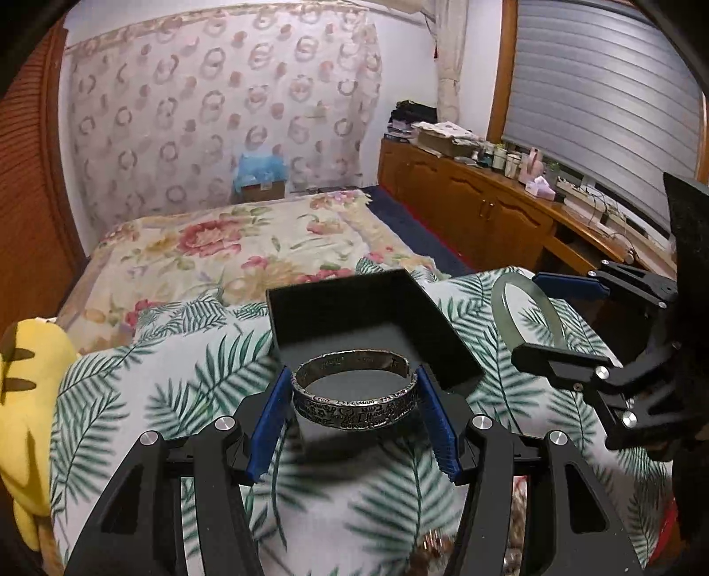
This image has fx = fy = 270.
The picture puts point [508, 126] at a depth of 4 feet.
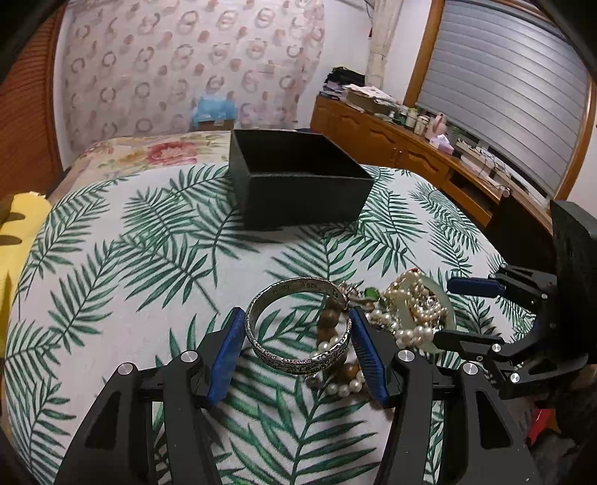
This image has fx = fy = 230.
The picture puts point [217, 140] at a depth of 3 feet.
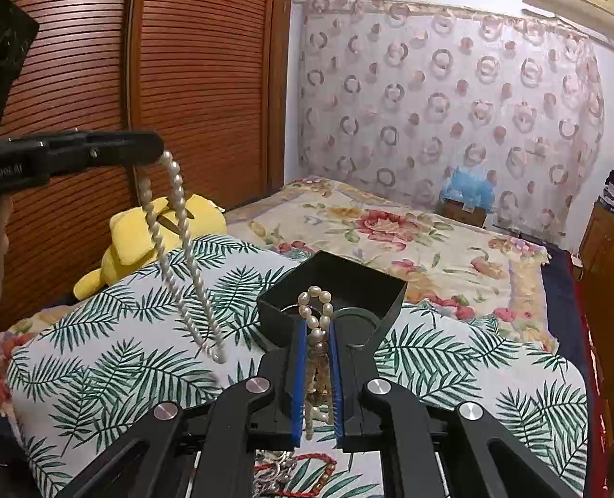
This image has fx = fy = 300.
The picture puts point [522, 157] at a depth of 5 feet.
